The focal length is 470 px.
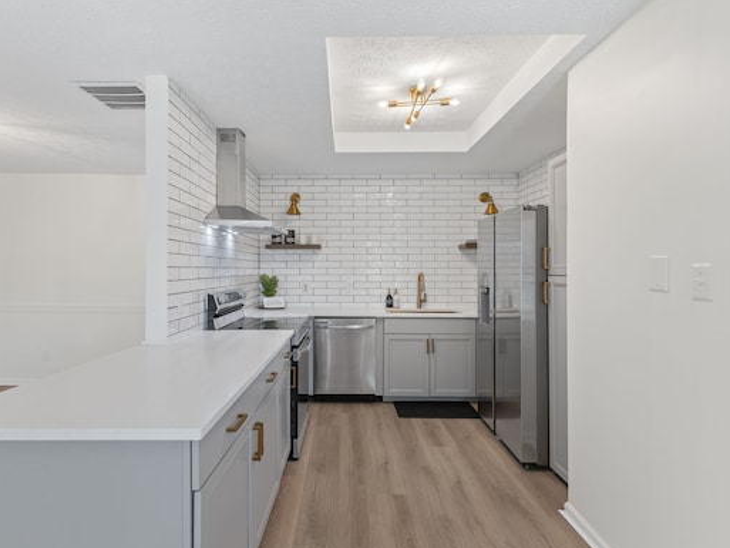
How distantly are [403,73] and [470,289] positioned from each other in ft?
9.46

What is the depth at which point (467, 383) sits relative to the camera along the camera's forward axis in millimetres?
4762

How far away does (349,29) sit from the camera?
2044 mm

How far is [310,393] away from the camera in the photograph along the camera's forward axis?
4678 millimetres

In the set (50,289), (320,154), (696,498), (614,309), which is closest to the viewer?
(696,498)

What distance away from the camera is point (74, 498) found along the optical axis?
4.09ft

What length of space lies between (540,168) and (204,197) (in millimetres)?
3273

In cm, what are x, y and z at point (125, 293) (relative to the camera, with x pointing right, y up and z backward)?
(-278, -23, -533)

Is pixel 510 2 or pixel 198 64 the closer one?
pixel 510 2

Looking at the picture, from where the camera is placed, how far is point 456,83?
130 inches

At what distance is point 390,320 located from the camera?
476 centimetres

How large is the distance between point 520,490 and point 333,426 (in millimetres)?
1608

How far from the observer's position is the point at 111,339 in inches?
210

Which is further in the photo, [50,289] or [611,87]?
[50,289]

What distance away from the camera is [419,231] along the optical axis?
5371 millimetres

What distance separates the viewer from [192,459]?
1.28 meters

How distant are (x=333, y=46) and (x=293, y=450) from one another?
2623 mm

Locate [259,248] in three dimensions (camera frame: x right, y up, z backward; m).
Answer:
(-1.20, 0.29, -5.27)

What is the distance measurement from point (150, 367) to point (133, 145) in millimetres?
2846

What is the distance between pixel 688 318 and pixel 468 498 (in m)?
1.67

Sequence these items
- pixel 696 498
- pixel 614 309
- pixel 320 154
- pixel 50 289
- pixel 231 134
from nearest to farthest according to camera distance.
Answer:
1. pixel 696 498
2. pixel 614 309
3. pixel 231 134
4. pixel 320 154
5. pixel 50 289

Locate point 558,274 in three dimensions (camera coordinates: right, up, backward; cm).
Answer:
(123, 0, -309)
